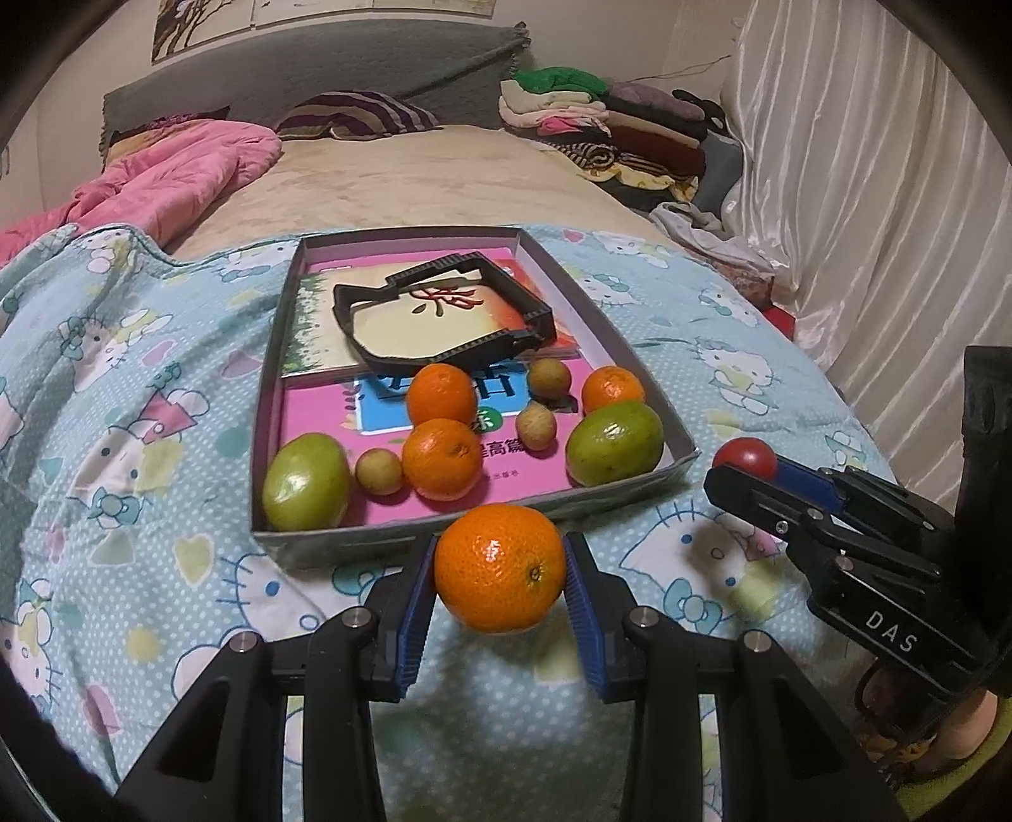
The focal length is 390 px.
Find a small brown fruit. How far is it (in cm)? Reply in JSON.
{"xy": [536, 423], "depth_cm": 20.6}
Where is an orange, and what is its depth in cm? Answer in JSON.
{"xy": [500, 560], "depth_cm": 9.8}
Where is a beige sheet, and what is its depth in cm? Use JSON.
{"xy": [455, 175], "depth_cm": 62.3}
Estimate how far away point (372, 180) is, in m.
0.554
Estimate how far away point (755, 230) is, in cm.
123.0
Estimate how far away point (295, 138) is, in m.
0.956
